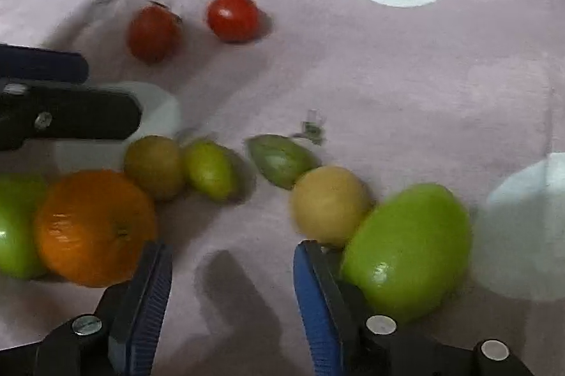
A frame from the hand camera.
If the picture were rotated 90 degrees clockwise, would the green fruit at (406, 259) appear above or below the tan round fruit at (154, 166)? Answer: Below.
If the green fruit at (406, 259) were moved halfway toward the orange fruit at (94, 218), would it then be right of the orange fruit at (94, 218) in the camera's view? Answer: Yes.
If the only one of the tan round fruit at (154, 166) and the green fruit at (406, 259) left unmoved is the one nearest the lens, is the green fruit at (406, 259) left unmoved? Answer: Yes.
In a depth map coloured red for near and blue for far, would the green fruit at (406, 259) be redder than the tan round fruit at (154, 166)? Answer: Yes.
